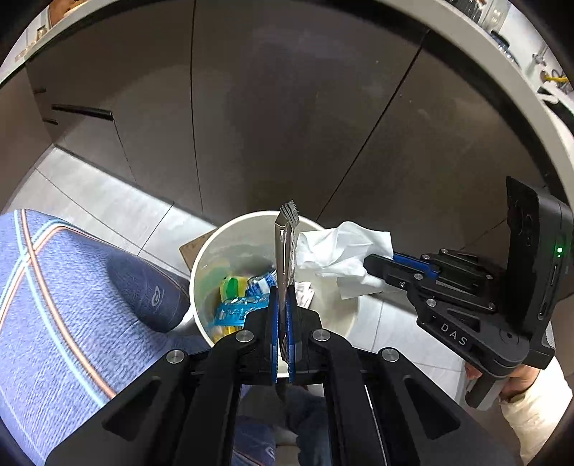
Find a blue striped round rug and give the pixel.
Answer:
(54, 305)

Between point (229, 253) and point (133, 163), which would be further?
point (133, 163)

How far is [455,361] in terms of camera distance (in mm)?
711

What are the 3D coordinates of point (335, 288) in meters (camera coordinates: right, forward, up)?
(0.075, 0.301, -0.067)

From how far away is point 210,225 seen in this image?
2.530ft

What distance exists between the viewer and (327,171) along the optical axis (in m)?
0.390

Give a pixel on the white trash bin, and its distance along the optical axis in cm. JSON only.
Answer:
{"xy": [201, 265], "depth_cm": 23.8}

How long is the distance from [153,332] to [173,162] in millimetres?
545

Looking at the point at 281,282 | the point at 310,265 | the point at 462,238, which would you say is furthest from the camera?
the point at 462,238

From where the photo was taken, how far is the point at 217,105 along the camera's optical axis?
0.343 metres

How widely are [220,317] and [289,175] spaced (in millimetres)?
300

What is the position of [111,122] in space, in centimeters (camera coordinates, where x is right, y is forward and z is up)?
(-53.2, 45.6, 36.6)

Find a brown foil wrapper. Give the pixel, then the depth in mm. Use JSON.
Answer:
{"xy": [285, 247], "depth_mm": 107}

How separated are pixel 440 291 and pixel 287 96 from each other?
0.325m

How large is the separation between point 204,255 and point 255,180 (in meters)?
0.293

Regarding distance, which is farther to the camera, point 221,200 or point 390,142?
point 221,200

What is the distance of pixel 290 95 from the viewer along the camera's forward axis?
0.288 metres

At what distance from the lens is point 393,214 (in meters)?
0.407

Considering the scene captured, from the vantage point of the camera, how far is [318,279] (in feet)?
1.138

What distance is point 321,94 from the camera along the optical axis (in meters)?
0.270

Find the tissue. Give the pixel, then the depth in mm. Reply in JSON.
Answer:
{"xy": [341, 255], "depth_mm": 174}
